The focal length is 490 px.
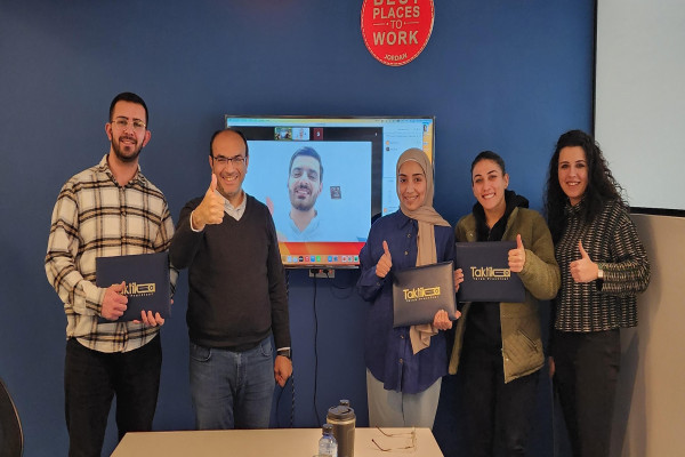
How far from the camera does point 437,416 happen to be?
2.92 m

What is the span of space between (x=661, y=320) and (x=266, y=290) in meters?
1.73

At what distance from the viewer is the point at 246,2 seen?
2.85 metres

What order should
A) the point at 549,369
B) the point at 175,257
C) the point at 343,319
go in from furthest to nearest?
the point at 343,319
the point at 549,369
the point at 175,257

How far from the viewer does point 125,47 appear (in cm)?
284

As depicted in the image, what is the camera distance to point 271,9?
9.37ft

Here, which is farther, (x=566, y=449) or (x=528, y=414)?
(x=566, y=449)

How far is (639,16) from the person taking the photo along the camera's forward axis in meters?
2.54

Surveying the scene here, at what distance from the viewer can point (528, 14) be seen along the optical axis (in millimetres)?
2834

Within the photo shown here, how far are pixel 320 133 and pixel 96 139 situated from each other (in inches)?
52.3

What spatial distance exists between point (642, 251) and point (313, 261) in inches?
63.7

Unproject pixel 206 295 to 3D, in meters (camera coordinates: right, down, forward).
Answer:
(-0.58, 0.29, 2.08)

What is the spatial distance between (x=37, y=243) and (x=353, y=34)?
2230 mm

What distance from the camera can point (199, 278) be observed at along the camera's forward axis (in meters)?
2.09

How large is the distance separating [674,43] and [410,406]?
2107mm

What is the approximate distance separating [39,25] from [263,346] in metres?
2.30

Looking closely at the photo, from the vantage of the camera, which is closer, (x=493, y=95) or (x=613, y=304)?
(x=613, y=304)

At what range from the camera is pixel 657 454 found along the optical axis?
7.02 ft

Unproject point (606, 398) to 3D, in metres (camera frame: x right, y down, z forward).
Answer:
(1.12, 0.72, 2.06)

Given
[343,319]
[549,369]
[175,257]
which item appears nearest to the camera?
[175,257]

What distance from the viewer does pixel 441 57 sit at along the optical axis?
2.85 meters

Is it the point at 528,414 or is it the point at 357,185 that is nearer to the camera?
the point at 528,414

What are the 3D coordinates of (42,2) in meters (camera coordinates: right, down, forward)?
(-1.74, -1.31, 2.83)
